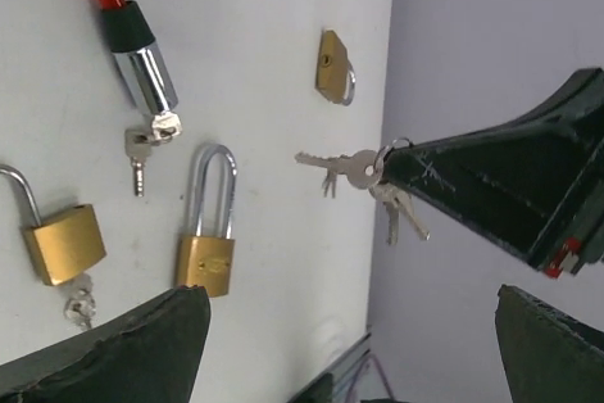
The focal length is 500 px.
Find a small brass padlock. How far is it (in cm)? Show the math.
Location: (335, 69)
Opposite edges: (334, 102), (339, 38)
Apparent span = sqrt((339 - 334)^2 + (102 - 38)^2) = 64 px
Real span ≈ 7.0 cm
Distance from the camera = focal length * real span / apparent span = 500 * 7.0 / 64 = 54.7 cm
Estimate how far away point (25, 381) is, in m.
0.075
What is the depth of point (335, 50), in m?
0.559
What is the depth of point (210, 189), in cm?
38.6
